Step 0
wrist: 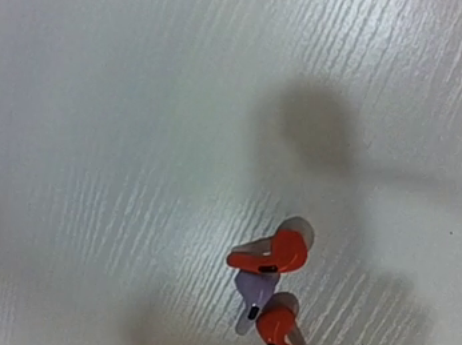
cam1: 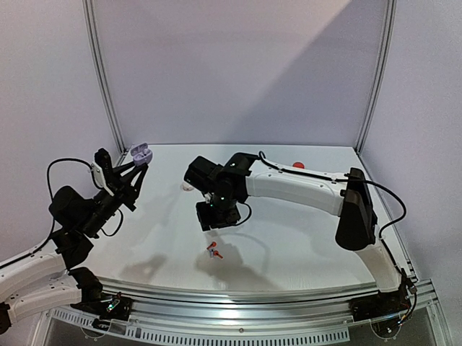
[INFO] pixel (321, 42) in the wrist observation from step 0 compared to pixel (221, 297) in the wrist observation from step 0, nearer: Pixel (321, 42) in the wrist observation from step 0.
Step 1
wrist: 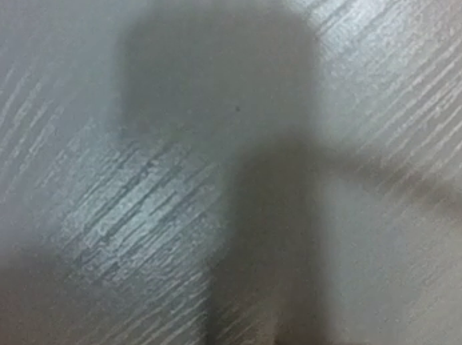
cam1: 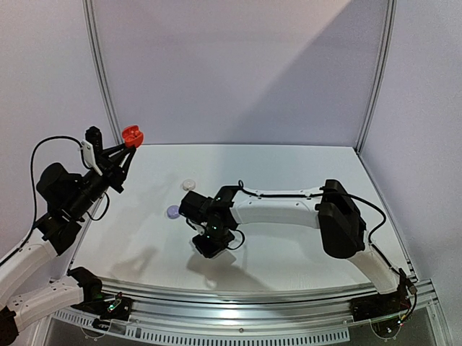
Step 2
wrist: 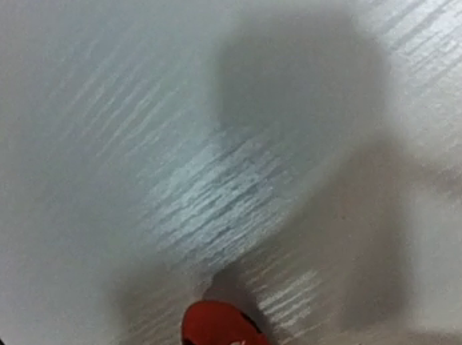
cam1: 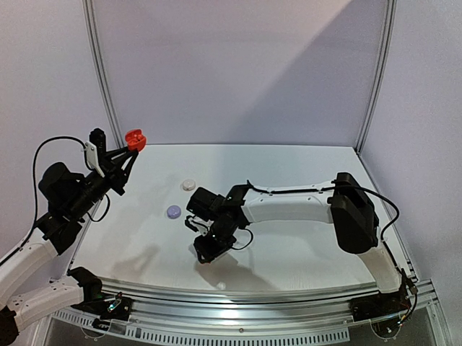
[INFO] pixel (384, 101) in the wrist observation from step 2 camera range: 90 mm.
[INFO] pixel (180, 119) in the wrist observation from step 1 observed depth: 84 mm.
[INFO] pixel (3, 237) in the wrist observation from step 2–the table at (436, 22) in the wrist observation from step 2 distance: 137 mm.
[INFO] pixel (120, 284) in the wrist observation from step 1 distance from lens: 96 mm.
